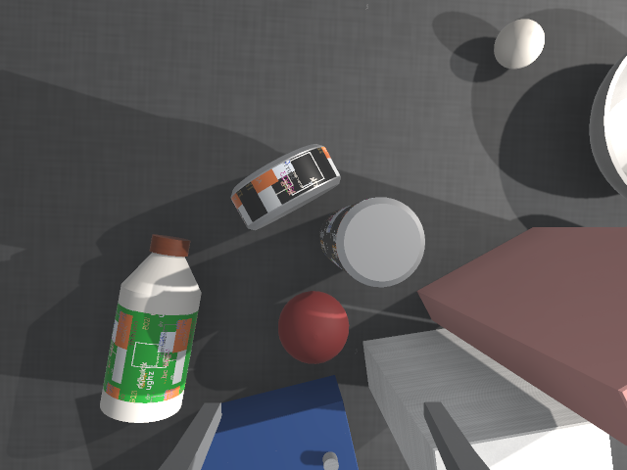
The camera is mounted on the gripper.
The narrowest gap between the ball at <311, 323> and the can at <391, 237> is 2.6 cm.
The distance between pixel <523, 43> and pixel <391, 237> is 23.3 cm.
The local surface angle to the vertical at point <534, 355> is 0°.
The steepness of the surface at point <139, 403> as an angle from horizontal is 13°.
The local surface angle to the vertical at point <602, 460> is 90°.
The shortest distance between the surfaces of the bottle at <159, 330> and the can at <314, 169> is 4.8 cm.
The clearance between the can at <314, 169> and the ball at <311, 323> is 6.5 cm.
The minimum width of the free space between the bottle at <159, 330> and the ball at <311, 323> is 6.7 cm.
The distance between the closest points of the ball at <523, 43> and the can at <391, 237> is 18.1 cm.
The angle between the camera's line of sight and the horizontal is 86°.
